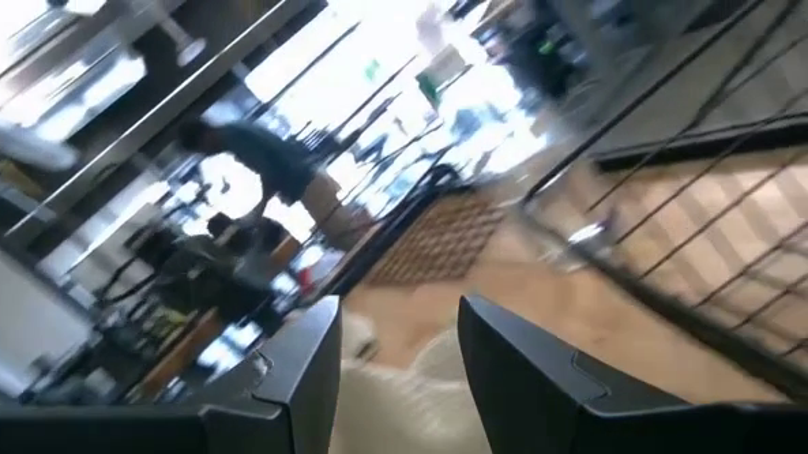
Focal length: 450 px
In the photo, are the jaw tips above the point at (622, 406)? Yes.
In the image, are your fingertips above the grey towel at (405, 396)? Yes.
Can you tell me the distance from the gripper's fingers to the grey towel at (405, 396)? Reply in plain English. From the end effector fingertips to the grey towel at (405, 396) it is 8.2 in.
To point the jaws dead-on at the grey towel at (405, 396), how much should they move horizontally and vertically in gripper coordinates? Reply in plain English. In the gripper's frame, pointing the fingers straight at the grey towel at (405, 396) calls for a shift of 0.4 in right and 5.7 in down.
